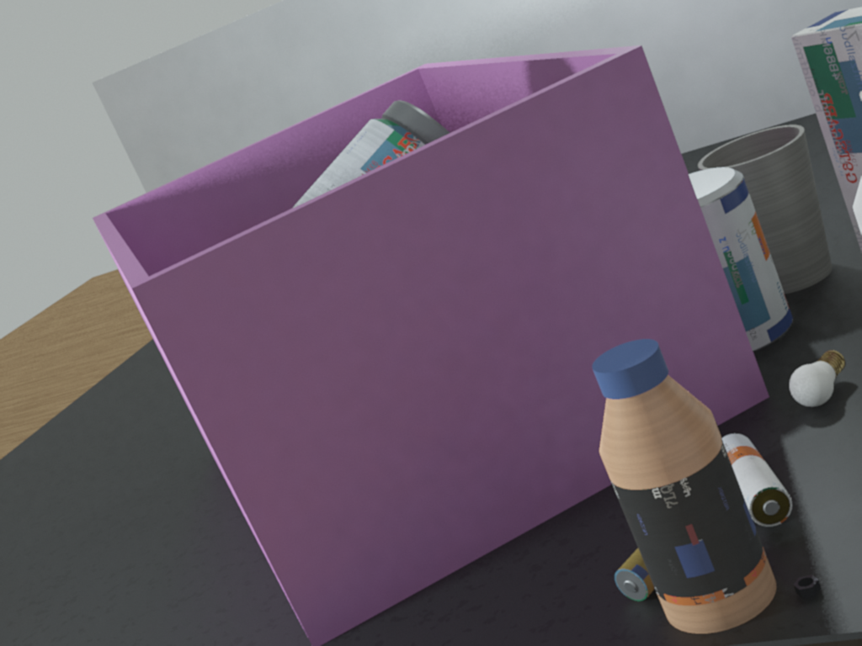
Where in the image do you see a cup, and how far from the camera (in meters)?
[781,200], 0.862 meters

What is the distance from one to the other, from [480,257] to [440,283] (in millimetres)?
26

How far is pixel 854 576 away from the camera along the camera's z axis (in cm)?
56.1

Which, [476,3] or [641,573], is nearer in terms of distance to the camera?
[641,573]

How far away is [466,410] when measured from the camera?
700 mm

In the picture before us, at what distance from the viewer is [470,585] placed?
692 mm

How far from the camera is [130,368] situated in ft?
4.890

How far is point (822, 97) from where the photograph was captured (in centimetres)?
76.7

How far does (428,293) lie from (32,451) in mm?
776

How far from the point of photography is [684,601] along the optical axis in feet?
1.850

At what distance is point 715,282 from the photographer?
0.732 metres

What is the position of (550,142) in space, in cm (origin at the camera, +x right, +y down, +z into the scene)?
(6.4, -9.7, 68.9)

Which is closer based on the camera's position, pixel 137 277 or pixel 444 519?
pixel 137 277

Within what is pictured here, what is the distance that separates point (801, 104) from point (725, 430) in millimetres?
671

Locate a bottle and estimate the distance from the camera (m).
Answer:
[679,494], 0.543 m

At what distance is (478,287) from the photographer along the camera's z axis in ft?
2.264

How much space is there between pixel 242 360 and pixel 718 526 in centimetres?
25.4

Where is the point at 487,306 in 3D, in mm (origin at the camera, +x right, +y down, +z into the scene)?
(31, -9, 693)

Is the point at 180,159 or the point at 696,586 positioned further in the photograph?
the point at 180,159
